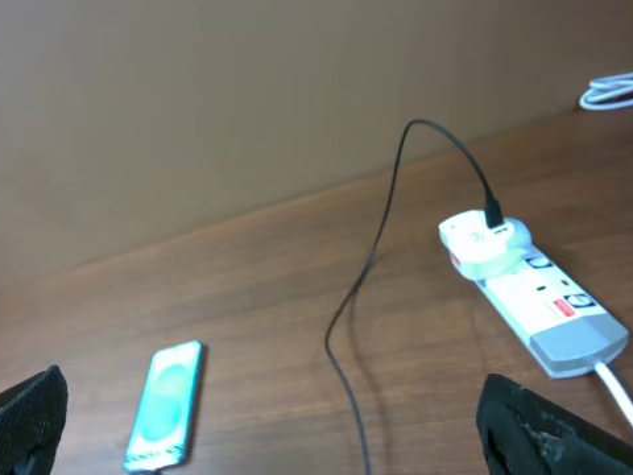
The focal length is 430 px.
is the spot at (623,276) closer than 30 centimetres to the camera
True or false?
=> False
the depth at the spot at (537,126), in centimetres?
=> 64.2 centimetres
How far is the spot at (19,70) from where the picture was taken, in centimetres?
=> 56.6 centimetres
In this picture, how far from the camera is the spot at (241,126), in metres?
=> 0.637 metres
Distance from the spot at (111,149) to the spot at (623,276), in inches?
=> 26.3 inches
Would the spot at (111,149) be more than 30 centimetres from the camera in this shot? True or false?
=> True
